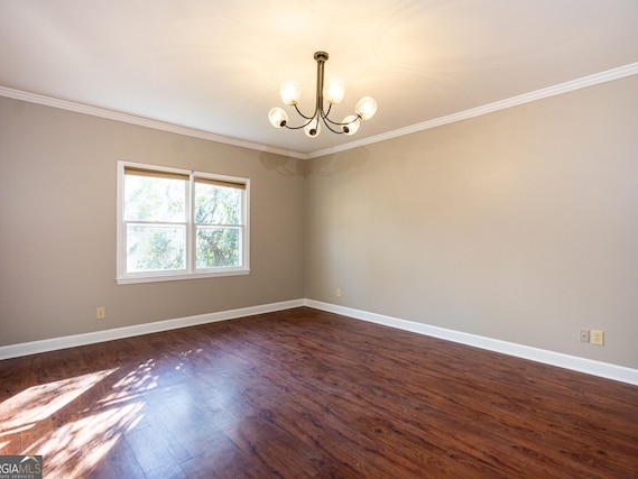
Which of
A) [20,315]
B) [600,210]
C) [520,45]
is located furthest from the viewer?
[20,315]

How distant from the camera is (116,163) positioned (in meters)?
4.09

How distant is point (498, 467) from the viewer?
181cm

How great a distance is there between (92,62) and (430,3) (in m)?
2.70

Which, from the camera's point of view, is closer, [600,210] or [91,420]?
[91,420]

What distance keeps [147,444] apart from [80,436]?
47cm

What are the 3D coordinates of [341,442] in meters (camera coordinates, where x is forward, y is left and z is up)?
(2.05, -0.14, -1.24)

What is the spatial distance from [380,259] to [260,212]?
2.06 m

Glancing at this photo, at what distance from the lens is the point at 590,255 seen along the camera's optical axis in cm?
300

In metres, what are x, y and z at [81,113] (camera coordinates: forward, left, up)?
(3.86, 2.65, 1.40)

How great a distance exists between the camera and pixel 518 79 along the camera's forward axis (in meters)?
3.03

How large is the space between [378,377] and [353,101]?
2769 mm

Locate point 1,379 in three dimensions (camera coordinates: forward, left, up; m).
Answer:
(2.97, 2.71, -1.20)

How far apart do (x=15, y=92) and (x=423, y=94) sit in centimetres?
407

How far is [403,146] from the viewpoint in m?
4.53

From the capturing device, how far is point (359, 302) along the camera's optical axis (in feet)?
16.8

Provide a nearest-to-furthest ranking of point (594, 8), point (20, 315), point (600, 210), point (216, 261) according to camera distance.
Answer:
point (594, 8) < point (600, 210) < point (20, 315) < point (216, 261)

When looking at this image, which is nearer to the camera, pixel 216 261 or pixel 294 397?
pixel 294 397

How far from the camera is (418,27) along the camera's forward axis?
231 centimetres

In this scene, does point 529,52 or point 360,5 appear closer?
point 360,5

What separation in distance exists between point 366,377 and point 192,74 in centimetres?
312

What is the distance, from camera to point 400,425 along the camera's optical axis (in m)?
2.22

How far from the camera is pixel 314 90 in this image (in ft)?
11.0
